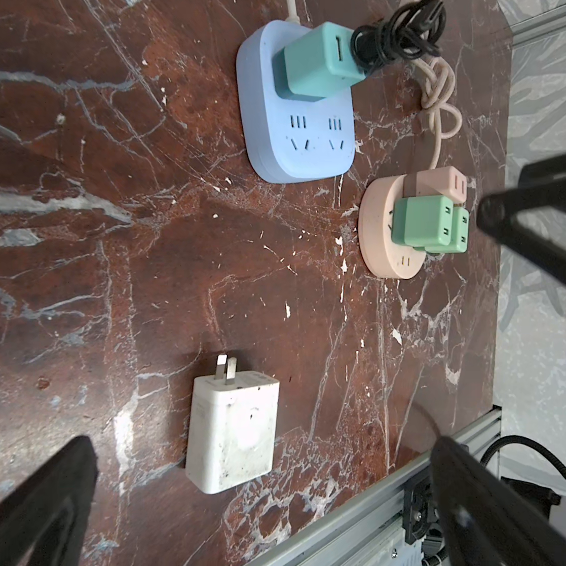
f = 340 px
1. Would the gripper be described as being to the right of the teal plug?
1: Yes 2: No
2
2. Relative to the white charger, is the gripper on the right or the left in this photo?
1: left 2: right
2
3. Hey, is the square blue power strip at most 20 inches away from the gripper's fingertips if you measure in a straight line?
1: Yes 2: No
1
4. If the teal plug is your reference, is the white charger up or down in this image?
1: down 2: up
1
